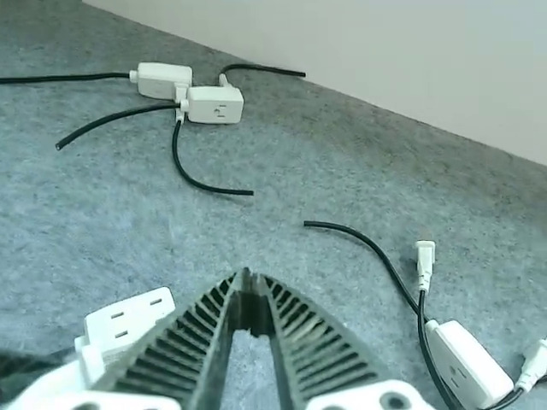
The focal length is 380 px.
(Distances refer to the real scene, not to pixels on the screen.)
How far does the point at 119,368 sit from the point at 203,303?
0.026m

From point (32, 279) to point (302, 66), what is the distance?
0.388 meters

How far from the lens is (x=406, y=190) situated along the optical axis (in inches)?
15.34

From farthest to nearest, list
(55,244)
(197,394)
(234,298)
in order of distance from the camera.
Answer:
(55,244)
(234,298)
(197,394)

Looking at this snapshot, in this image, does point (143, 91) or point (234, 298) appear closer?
point (234, 298)

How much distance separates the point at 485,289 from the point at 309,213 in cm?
16.5

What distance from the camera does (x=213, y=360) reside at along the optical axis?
0.297 ft

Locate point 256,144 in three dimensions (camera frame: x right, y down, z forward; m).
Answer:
(-0.027, -0.062, 0.387)

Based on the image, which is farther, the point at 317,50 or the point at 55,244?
the point at 317,50

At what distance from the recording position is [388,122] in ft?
1.496

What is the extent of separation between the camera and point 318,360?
88 millimetres

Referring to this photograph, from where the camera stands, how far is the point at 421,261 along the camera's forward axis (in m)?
0.321

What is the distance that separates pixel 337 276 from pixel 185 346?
0.762 feet

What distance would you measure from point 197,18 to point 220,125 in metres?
0.190

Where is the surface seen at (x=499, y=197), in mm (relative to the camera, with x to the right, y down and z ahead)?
(231, -9, 415)

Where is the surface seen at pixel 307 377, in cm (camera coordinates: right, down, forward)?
(0.5, 3.7, 8.4)

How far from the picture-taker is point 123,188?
320 millimetres

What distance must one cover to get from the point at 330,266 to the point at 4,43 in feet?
1.358

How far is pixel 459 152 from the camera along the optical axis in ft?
1.476

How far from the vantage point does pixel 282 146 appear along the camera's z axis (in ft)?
1.283

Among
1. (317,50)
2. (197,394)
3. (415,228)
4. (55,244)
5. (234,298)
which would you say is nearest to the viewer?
(197,394)

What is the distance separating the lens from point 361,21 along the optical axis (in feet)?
1.456
